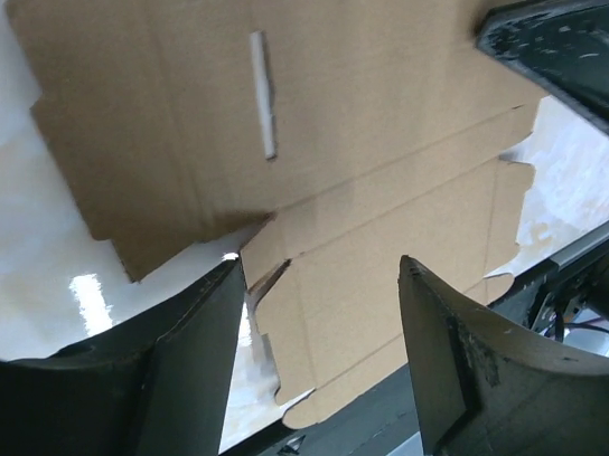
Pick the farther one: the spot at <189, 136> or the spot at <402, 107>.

the spot at <402, 107>

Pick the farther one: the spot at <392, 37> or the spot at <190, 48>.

the spot at <392, 37>

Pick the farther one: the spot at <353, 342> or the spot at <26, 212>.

the spot at <353, 342>

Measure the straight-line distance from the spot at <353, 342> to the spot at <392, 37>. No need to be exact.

16cm

